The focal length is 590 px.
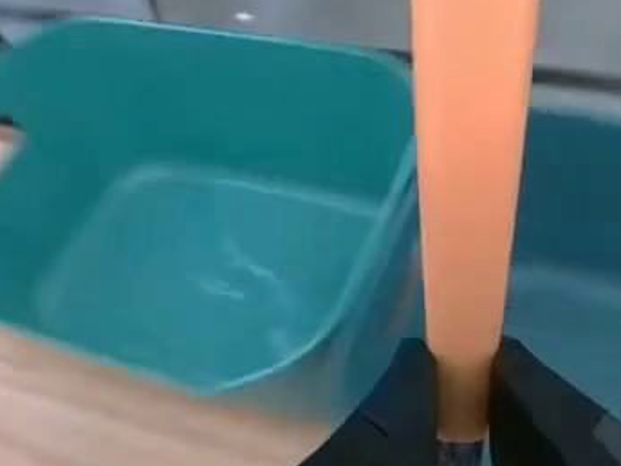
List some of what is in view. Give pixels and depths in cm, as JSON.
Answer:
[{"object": "orange handle", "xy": [461, 392], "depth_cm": 9.7}]

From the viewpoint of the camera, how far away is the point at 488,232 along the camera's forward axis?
0.277 feet

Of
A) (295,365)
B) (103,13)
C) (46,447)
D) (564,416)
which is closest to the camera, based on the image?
(564,416)

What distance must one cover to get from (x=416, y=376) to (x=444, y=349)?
0.034 feet

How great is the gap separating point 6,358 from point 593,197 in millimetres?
386

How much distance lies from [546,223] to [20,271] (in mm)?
339

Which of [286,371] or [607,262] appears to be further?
[607,262]

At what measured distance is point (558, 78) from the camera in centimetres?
155.5

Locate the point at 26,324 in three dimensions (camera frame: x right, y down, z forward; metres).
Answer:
(-0.180, 0.060, 0.410)

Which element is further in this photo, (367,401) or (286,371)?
(286,371)

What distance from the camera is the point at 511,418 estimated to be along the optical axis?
0.266ft

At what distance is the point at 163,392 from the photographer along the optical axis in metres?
0.37

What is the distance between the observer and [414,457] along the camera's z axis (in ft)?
0.20

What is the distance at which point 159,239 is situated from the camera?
442mm

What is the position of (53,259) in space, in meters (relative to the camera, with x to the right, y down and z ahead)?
(-0.175, 0.019, 0.442)

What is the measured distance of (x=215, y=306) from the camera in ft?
1.30

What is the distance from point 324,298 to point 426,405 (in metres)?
0.30

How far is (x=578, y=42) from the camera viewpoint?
1.61 meters
